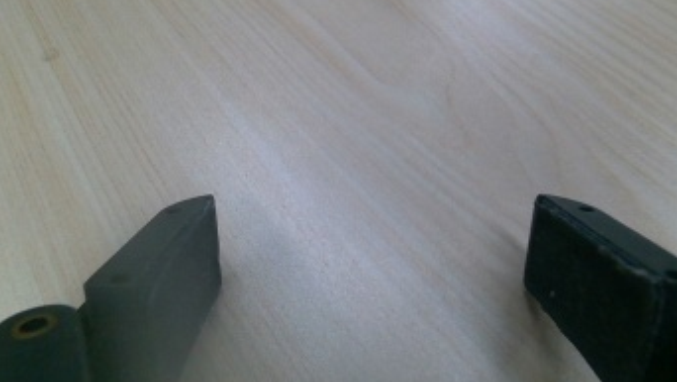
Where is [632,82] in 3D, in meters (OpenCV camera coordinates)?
(0.093, -0.034, 0.136)

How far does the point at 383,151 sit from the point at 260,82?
46 mm

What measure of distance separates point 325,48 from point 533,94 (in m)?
0.068

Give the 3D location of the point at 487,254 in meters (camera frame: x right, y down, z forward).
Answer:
(0.037, 0.016, 0.108)

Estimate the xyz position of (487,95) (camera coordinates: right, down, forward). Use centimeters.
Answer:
(4.6, -2.9, 13.4)

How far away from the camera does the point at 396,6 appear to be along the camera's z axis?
0.154 meters

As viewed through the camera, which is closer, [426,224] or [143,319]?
[143,319]

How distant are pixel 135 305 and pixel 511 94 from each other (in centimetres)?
12.0

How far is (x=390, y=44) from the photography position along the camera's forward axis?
0.145m

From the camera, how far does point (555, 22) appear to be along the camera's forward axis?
0.150m

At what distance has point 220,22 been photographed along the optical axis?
0.151 meters

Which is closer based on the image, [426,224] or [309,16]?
[426,224]

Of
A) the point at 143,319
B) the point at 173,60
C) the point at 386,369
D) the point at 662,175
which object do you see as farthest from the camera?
the point at 173,60

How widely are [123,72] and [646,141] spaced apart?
0.531ft

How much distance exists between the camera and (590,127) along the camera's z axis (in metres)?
0.127

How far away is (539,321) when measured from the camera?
0.327 feet

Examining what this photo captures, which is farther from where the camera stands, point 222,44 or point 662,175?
point 222,44

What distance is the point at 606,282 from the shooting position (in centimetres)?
6.1

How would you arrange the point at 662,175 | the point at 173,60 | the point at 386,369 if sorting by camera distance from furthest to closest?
the point at 173,60
the point at 662,175
the point at 386,369

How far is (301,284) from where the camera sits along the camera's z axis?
10.5 centimetres

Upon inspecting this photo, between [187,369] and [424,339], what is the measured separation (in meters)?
0.054

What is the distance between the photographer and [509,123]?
0.420 ft

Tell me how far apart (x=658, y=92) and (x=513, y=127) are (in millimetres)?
50
